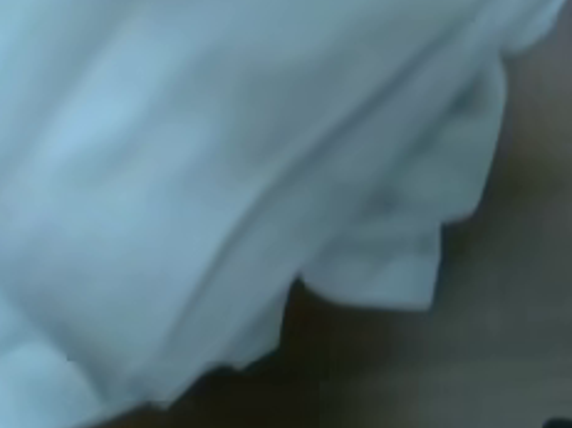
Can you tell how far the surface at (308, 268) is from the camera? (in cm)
approximately 28.6 centimetres
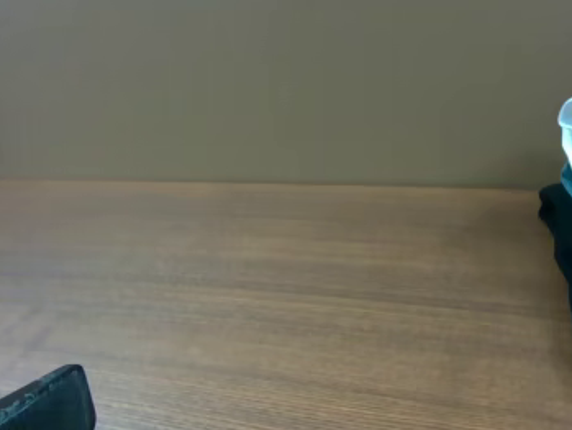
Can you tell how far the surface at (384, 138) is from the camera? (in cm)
approximately 60.5 centimetres
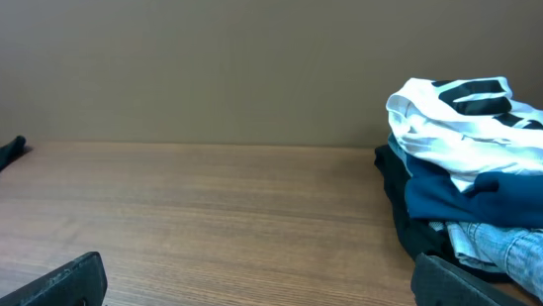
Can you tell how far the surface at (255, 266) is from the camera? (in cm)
approximately 35.7 centimetres
